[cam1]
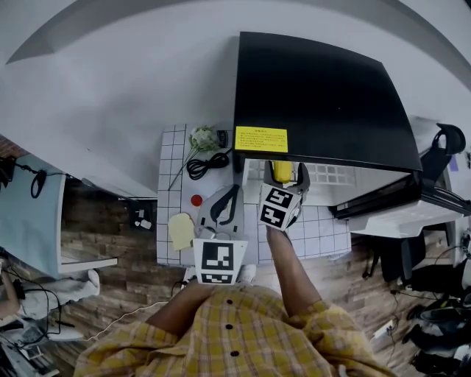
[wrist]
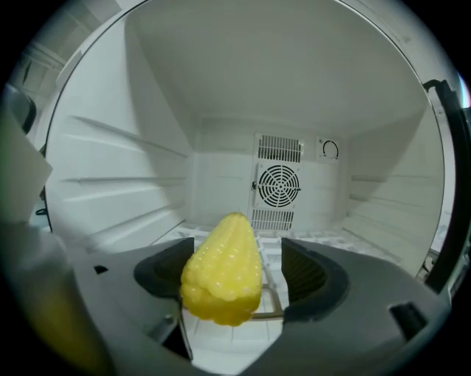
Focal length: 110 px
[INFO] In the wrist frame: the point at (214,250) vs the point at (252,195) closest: the point at (214,250)
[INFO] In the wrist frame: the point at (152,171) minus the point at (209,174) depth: -9.6 centimeters
